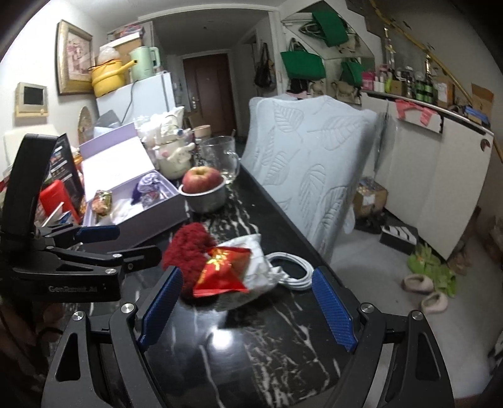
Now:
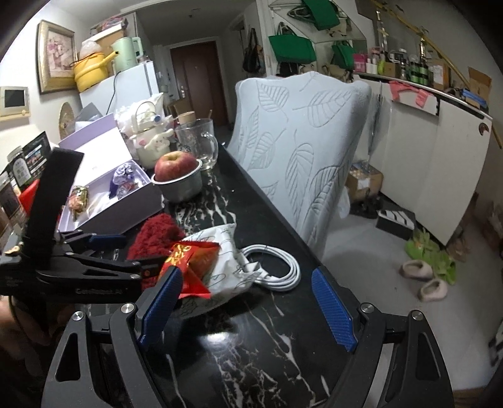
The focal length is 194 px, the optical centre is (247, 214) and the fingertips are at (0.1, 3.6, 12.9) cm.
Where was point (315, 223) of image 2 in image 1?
[324, 236]
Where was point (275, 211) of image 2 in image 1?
[292, 225]
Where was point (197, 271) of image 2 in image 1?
[237, 271]
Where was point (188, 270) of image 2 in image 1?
[230, 270]
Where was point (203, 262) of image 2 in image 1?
[240, 264]
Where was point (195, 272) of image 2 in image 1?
[235, 272]
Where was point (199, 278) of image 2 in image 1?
[238, 277]
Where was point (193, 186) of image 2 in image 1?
[218, 199]
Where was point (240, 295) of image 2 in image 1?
[267, 293]
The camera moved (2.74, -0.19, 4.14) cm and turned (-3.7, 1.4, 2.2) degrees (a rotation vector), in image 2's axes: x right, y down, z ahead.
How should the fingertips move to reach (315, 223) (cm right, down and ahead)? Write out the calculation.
Match in image 1: (324, 236)
Lens distortion: small
Without the rotation = (324, 236) rotated by (3.7, -1.4, -2.2) degrees = (319, 220)
Parallax in x = 319 - 315 = 4 px, too small to triangulate
Estimated depth ~ 36.1 cm
Right of the camera ~ 13.2 cm
Down from the camera ~ 1.8 cm
Offset = (right, down, depth) - fingertips = (13.2, 1.8, 36.1) - (0.1, 3.6, 12.9) = (13.1, -1.8, 23.2) cm
Between the fingers? no
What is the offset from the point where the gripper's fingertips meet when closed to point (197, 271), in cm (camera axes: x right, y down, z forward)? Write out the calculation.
Match in image 1: (237, 271)
Lens distortion: too large to triangulate
Estimated depth ~ 15.6 cm
Right of the camera ~ -4.3 cm
Down from the camera ~ 4.9 cm
Offset = (right, down, depth) - fingertips = (-4.3, 4.9, 15.6) - (0.1, 3.6, 12.9) = (-4.4, 1.3, 2.7) cm
Between the fingers? no
